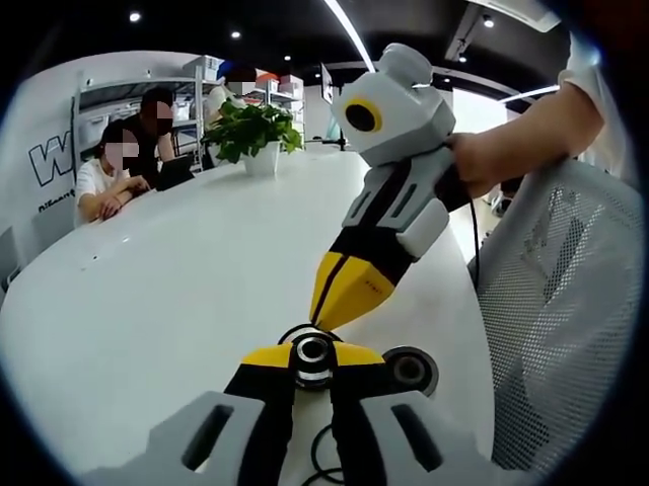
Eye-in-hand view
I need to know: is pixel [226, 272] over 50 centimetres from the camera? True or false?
False.
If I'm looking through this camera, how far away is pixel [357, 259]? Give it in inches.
4.5
